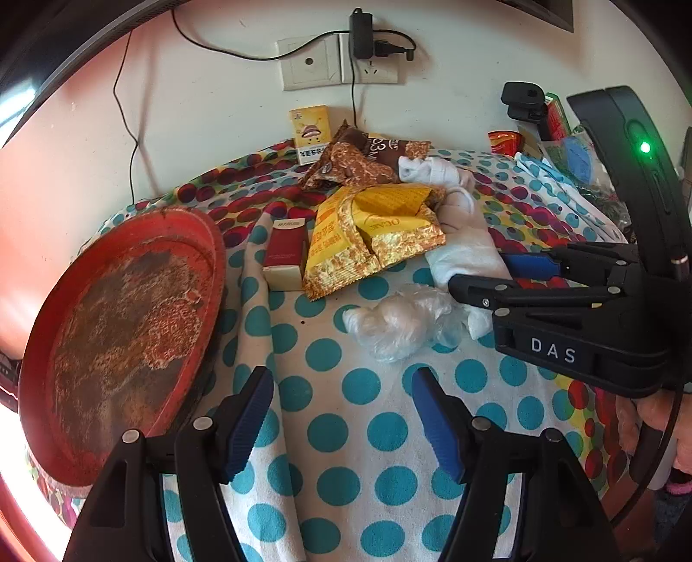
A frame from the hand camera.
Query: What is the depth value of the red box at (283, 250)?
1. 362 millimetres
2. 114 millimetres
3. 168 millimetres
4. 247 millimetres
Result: 3
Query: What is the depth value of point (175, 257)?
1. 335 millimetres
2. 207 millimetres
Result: 2
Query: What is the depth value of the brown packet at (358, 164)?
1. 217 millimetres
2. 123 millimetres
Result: 1
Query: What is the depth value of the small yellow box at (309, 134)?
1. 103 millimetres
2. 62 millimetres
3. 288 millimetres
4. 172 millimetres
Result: 3
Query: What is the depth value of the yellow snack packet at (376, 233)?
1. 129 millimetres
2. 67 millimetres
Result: 1
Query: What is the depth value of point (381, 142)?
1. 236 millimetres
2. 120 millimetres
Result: 1
